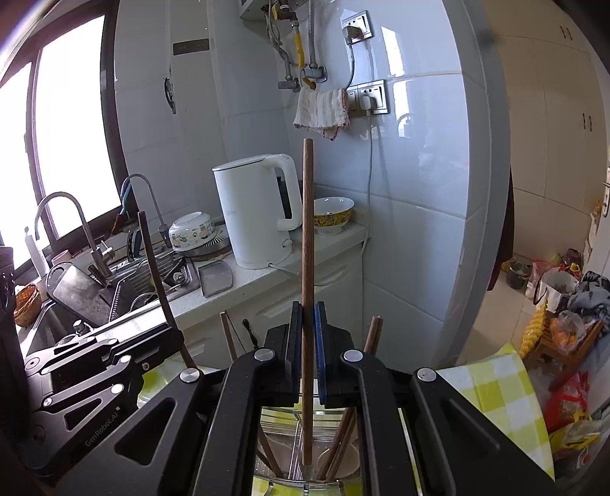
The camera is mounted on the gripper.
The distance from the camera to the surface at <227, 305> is 50 centimeters.
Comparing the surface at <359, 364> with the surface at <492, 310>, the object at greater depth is the surface at <492, 310>.
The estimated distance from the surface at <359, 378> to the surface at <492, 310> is 179 centimeters.
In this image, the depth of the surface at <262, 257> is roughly 55 centimeters.
